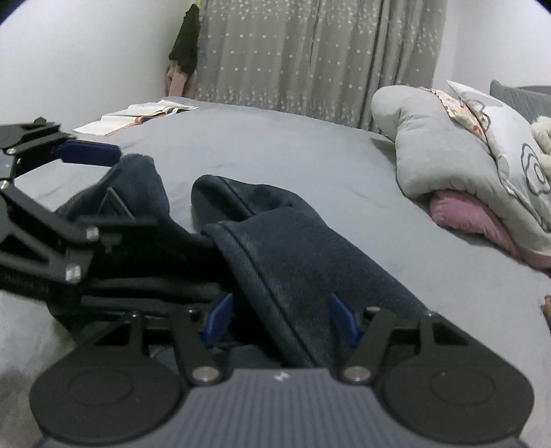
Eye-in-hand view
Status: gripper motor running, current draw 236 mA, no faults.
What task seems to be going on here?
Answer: Folding or picking up clothes
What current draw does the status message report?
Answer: 236 mA
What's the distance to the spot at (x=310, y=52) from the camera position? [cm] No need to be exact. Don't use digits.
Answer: One hundred ninety-three centimetres
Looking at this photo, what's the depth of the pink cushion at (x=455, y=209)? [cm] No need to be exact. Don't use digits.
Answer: Forty-seven centimetres
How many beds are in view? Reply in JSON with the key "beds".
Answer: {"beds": 1}
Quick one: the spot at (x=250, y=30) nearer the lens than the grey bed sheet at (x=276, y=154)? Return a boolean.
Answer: False
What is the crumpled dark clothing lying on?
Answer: The dark clothing is lying on a bed with a grey sheet.
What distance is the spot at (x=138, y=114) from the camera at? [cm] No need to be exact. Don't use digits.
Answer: One hundred centimetres
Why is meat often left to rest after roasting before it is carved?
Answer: Resting lets the juices settle back through the meat, so less runs out when it is cut.
